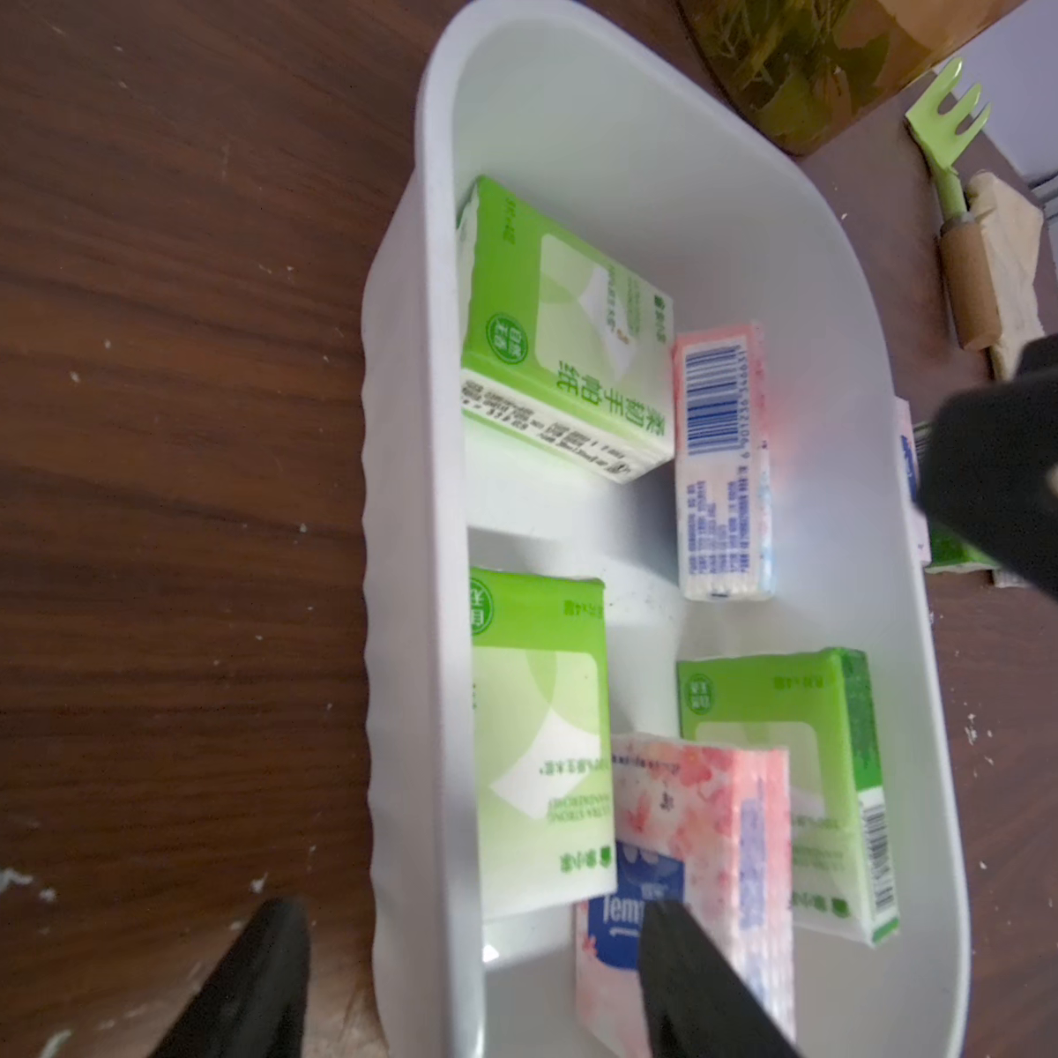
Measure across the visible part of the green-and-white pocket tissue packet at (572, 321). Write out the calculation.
Real span ≈ 5.9 cm
Opposite edges: (502, 428), (613, 260)
Span in the image = √((613 − 502)² + (428 − 260)²) = 201 px
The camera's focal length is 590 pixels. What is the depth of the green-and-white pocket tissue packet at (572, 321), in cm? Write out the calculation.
Distance = focal length × real span ÷ span in the image = 590 × 5.9 ÷ 201 = 17.3 cm
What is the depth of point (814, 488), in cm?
20.5
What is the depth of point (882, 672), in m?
0.185
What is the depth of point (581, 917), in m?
0.167
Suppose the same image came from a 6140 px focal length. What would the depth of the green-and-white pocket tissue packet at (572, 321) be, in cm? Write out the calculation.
Distance = focal length × real span ÷ span in the image = 6140 × 5.9 ÷ 201 = 180.2 cm
